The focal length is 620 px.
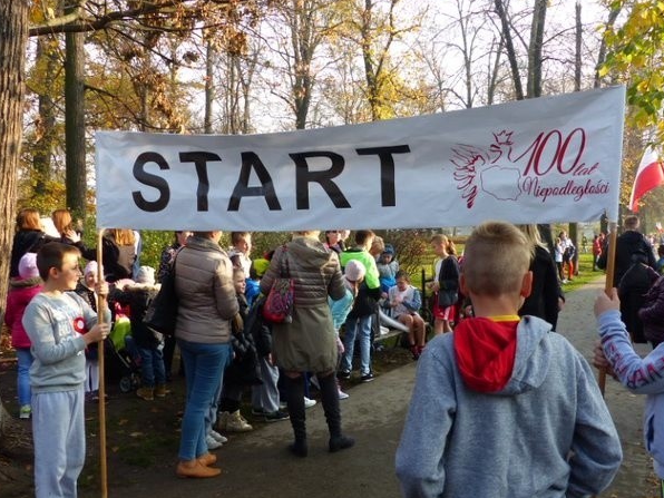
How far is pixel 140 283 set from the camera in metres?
7.22

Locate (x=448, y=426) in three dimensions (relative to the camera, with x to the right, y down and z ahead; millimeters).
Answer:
(347, 527, 1840)

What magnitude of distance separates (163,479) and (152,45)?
5.41 meters

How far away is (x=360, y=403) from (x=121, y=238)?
11.6 ft

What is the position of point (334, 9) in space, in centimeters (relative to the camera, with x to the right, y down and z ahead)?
(10, -861, 2227)

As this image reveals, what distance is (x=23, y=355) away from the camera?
5843 millimetres

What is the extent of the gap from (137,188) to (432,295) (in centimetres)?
662

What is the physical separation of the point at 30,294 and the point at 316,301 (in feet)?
9.23

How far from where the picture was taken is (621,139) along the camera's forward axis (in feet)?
10.1

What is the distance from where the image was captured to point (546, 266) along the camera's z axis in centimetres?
533

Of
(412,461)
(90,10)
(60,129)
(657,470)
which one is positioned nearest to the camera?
(412,461)

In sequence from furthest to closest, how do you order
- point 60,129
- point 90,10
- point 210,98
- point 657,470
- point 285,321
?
1. point 210,98
2. point 60,129
3. point 90,10
4. point 285,321
5. point 657,470

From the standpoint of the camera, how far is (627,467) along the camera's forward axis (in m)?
5.01

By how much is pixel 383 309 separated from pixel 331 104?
21.3 m

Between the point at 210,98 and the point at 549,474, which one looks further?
the point at 210,98

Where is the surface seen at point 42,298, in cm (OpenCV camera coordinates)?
(-176, 30, 376)

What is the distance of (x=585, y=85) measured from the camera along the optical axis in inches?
1042

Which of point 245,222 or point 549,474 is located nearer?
point 549,474

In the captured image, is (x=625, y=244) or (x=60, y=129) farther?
(x=60, y=129)

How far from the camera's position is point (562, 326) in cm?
1182

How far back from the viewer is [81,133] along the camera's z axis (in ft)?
38.5

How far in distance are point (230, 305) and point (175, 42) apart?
4.86m

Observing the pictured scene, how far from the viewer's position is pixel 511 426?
6.16ft
